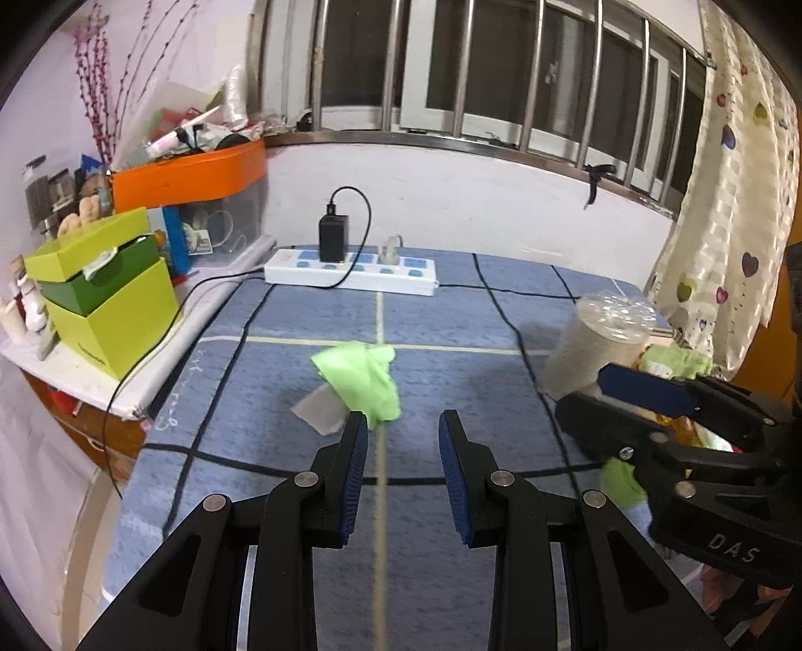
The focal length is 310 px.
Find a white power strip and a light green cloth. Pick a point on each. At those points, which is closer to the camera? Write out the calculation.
White power strip: at (290, 265), depth ≈ 43.2 cm
Light green cloth: at (355, 369), depth ≈ 28.5 cm
Depths: 28.5 < 43.2
Answer: light green cloth
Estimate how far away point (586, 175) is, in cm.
51.3
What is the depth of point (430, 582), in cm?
16.3
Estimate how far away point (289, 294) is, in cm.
41.7
